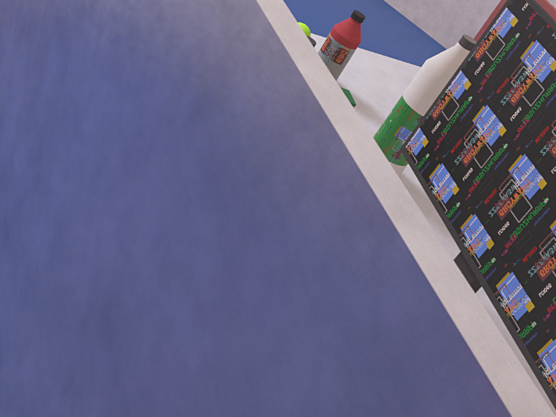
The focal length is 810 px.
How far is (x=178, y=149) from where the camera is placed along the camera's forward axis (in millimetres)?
436

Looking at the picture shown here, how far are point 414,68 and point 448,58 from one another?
2.351 ft

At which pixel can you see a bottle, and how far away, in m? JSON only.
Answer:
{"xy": [342, 44], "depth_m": 1.746}

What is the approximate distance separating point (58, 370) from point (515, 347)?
3.269 ft

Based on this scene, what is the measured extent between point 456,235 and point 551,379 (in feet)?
0.922

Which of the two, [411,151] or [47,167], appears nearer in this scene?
[47,167]

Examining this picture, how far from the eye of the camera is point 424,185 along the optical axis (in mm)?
1338

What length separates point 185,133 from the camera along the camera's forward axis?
1.415ft

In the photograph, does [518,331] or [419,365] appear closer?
[419,365]

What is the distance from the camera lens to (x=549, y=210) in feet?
3.634

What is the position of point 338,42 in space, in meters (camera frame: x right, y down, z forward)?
(0.132, -0.359, 1.747)

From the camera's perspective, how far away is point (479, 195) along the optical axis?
1.227 meters

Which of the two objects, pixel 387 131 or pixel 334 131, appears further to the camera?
pixel 387 131

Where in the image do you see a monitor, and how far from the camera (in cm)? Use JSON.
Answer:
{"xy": [501, 174], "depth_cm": 119.6}

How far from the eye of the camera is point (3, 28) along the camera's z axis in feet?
2.533

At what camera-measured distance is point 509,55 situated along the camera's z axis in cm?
122.6

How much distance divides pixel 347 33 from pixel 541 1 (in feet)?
2.031

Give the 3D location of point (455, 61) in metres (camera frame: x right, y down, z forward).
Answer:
(0.323, -0.268, 1.468)

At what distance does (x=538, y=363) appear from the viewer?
1.078m
